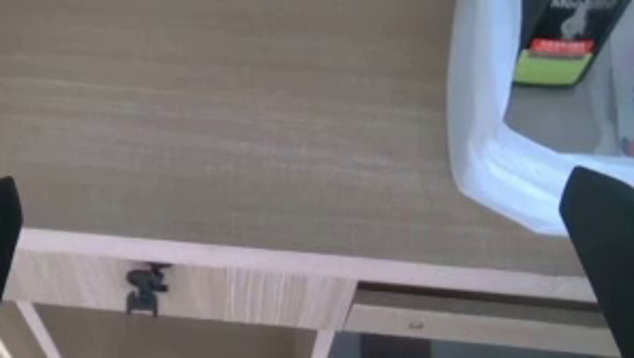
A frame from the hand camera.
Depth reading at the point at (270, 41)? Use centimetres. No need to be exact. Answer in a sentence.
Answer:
It's roughly 55 cm from the lens.
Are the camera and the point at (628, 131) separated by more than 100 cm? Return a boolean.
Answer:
false
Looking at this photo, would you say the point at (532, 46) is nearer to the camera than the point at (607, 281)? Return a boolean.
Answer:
false
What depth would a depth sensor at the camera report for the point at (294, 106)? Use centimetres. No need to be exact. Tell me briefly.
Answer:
52 cm from the camera.
